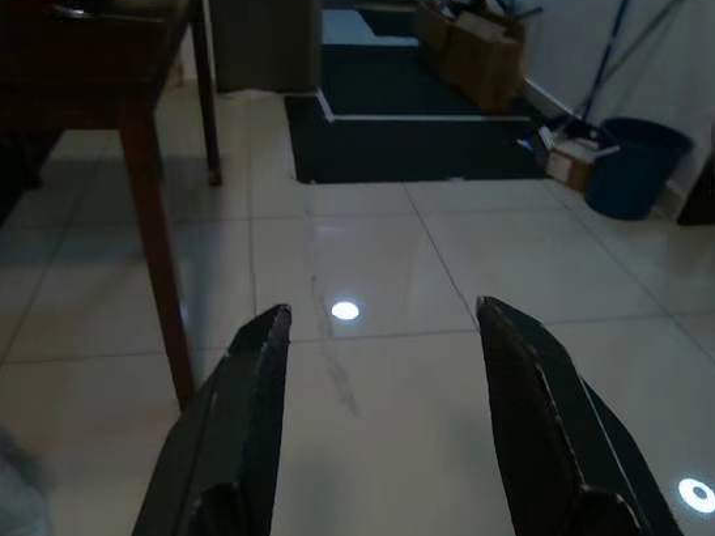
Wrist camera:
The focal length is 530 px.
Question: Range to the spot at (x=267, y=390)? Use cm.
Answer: 8.3 centimetres

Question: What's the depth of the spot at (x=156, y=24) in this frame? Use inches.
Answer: 35.2 inches

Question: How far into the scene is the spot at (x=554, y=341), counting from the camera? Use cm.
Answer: 10.4 centimetres

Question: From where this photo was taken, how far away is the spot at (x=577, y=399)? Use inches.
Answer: 3.1 inches

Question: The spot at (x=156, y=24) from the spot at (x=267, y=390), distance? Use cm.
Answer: 98.1 centimetres

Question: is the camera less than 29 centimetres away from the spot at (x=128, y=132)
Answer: nope

